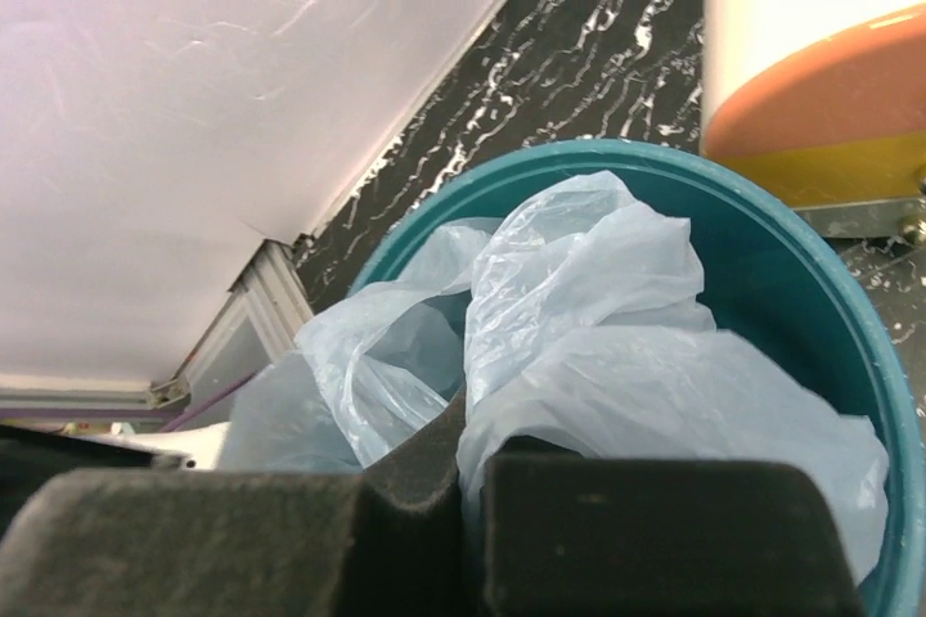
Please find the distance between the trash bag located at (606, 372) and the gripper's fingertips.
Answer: I'd put it at 5.1cm.
